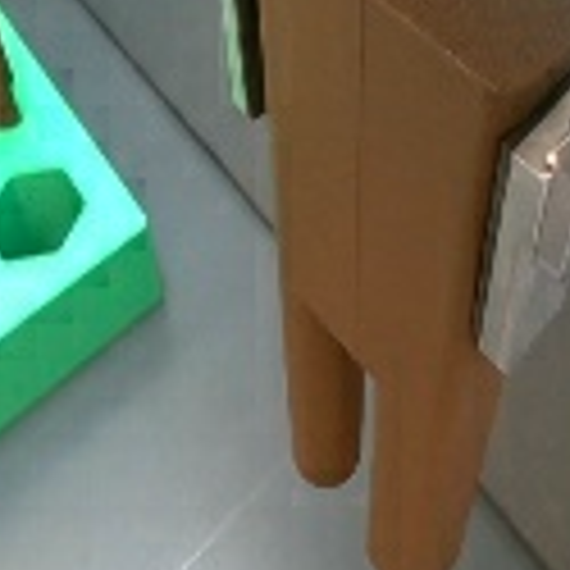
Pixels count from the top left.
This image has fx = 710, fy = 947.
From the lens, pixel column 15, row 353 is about 0.366 meters away.
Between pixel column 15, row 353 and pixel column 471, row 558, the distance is 0.239 meters.
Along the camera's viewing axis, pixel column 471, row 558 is 0.339 meters out.
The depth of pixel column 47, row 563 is 0.352 meters.
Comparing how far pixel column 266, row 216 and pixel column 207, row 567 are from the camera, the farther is pixel column 266, row 216.
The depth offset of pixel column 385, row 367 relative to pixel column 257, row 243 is -0.282 meters.
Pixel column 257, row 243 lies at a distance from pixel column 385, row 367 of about 0.286 meters.
